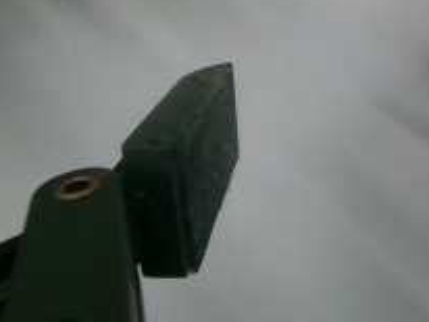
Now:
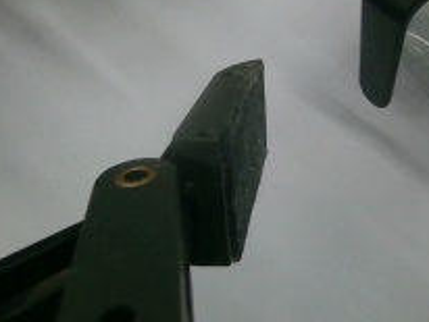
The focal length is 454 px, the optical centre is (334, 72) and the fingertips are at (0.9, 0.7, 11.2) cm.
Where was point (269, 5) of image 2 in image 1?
[344, 5]
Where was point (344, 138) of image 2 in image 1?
out of view
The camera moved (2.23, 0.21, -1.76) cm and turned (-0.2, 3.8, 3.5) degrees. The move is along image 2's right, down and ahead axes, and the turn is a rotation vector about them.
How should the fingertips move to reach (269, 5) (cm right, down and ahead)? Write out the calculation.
Match in image 1: (344, 5)
Lens distortion: small
Corrected for the turn = (344, 5) rotated by (0.2, -3.8, -3.5) degrees = (310, 4)
Shift in x = 310 - 269 = 41 px
Pixels from centre = 310 - 334 = -24 px
Depth = (focal length · move right - pixels from centre · move ahead) / shift = (454 · 2.23 - (-24) · (-1.76)) / 41 = (1012.42 - 42.24) / 41 = 970.18 / 41 = 23.7 cm
Right of the camera = (x - centre x) · depth / focal length = (269 - 334) · 23.7 / 454 = -3.4 cm
Down from the camera = (y - centre y) · depth / focal length = (5 - 72) · 23.7 / 454 = -3.5 cm
From the fingertips = (right, down, depth) - fingertips = (-3.4, -3.5, 23.7) - (0.9, 0.7, 11.2) = (-4.3, -4.2, 12.5) cm
Between the fingers? no
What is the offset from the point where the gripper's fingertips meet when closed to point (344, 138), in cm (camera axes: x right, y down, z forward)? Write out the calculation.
Match in image 1: out of view, so can't triangulate
Estimated depth ≈ 19.2 cm
Right of the camera = (x - centre x) · depth / focal length = (344 - 334) · 19.2 / 454 = 0.4 cm
Down from the camera = (y - centre y) · depth / focal length = (138 - 72) · 19.2 / 454 = 2.8 cm
From the fingertips = (right, down, depth) - fingertips = (0.4, 2.8, 19.2) - (0.9, 0.7, 11.2) = (-0.5, 2.1, 8.0) cm
Between the fingers? no
